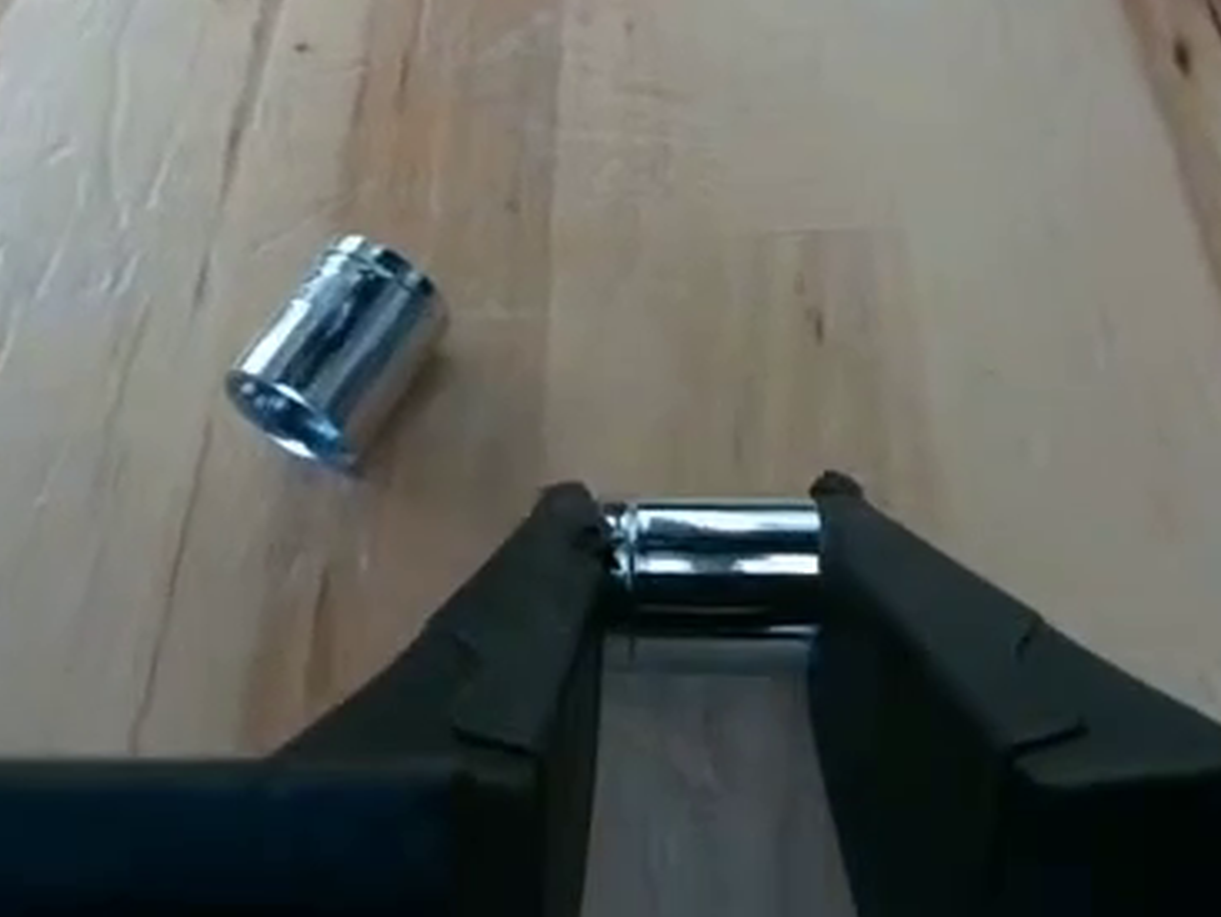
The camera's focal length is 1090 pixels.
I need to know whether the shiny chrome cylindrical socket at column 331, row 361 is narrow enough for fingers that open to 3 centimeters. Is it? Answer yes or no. Yes.
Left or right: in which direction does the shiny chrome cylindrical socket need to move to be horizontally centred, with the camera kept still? Right.
